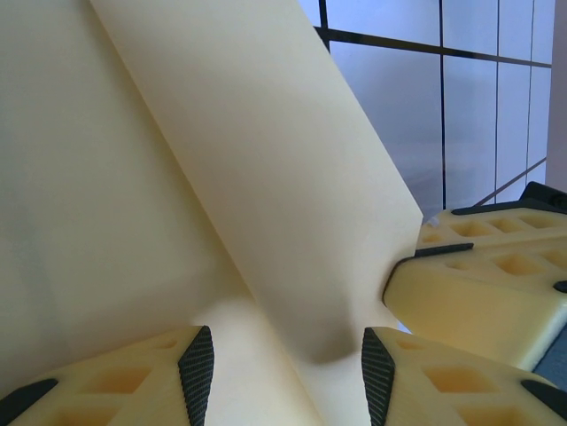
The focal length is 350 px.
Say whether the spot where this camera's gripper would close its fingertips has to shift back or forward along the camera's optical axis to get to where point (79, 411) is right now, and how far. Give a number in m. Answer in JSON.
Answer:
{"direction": "back", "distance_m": 0.036}

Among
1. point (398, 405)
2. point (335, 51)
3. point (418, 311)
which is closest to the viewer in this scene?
point (398, 405)

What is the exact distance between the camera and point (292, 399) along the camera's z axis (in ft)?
0.420

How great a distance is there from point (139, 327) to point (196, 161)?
0.141 feet

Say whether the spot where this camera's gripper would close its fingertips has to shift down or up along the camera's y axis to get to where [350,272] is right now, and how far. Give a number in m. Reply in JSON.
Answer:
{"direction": "up", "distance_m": 0.020}

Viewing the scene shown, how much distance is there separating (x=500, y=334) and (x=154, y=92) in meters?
0.097

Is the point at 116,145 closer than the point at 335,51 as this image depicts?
Yes

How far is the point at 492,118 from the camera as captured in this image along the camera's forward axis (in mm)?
256

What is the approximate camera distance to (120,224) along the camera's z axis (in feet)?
0.265

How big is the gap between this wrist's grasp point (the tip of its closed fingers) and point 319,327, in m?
0.010

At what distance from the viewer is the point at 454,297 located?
0.287 ft

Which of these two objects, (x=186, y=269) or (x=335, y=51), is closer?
(x=186, y=269)

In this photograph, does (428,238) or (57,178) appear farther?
(428,238)

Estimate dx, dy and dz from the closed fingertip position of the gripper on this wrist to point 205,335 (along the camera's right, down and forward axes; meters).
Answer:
(-0.021, -0.003, -0.004)

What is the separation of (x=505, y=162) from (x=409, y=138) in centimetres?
17.1

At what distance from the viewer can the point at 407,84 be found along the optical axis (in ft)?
0.545

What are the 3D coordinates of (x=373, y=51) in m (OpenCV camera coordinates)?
(0.038, -0.067, 0.144)

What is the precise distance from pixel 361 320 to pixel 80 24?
97 mm

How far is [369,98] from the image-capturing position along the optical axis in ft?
0.475

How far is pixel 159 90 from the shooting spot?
75 mm

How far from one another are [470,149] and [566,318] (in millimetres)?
179

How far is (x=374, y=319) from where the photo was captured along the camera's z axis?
100 millimetres

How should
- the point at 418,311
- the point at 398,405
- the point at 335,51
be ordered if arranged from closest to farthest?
the point at 398,405 → the point at 418,311 → the point at 335,51

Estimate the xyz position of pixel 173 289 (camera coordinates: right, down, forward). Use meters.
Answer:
(-0.028, 0.019, 0.091)

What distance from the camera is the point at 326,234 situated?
85 millimetres

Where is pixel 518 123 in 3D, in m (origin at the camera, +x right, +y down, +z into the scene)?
(0.210, -0.081, 0.307)

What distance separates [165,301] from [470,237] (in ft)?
0.288
